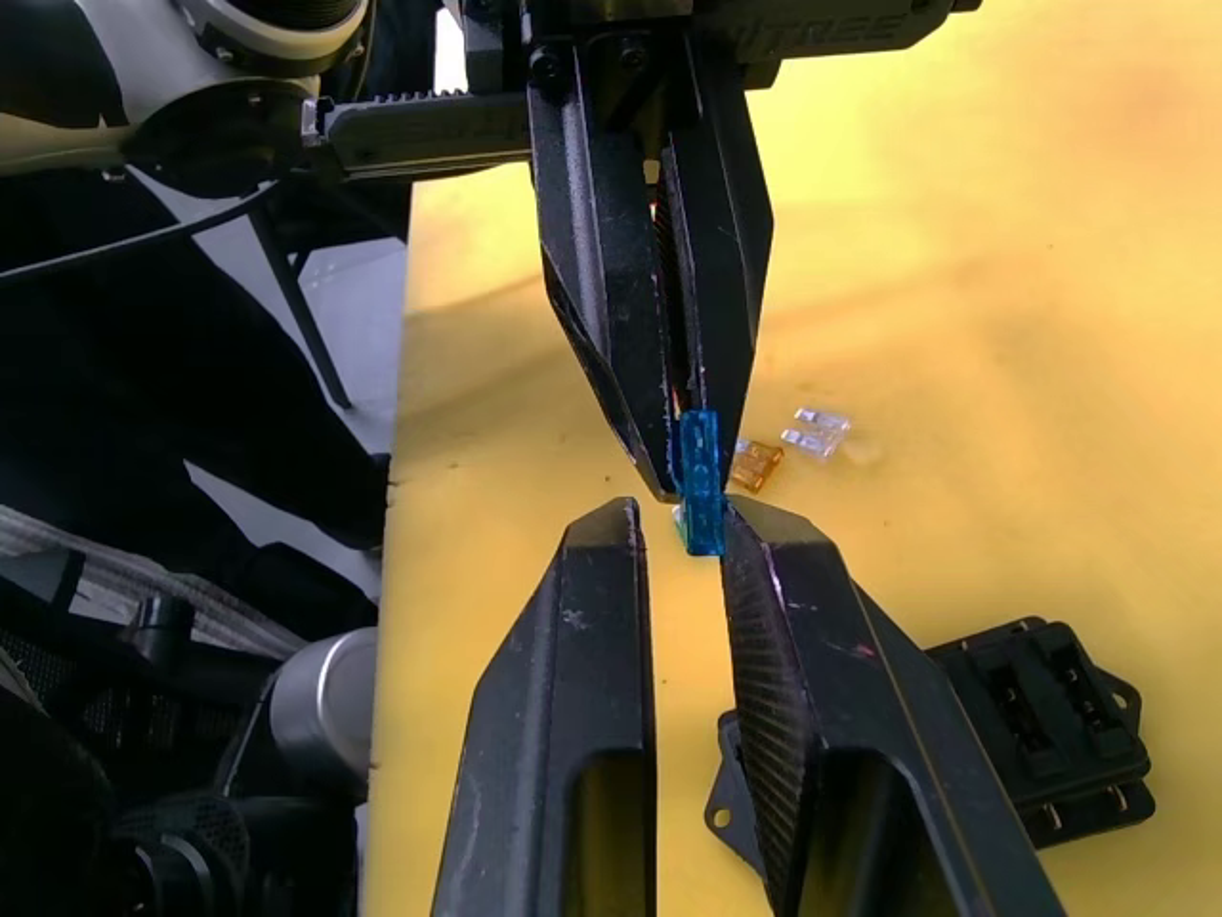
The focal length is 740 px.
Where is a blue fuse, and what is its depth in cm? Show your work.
Location: (701, 476)
Edges: (697, 409), (701, 556)
Size in the image = √((701 − 697)² + (556 − 409)²) = 147 px
Real size ≈ 1.9 cm
Distance = focal length × real size / size in the image = 740 × 1.9 / 147 = 9.6 cm
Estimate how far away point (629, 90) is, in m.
0.107
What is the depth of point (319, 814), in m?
0.367
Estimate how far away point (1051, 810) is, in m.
0.166
